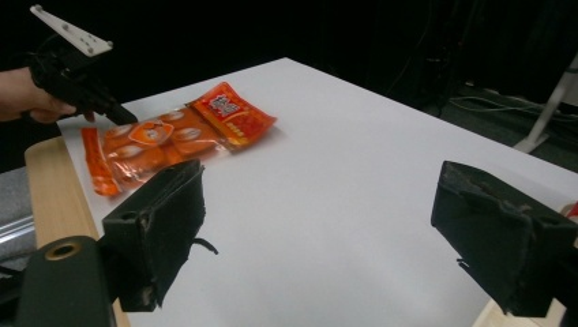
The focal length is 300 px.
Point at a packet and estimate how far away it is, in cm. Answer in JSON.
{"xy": [217, 124], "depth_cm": 45.8}
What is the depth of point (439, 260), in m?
0.279
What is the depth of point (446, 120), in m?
1.743
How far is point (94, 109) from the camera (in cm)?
42.2
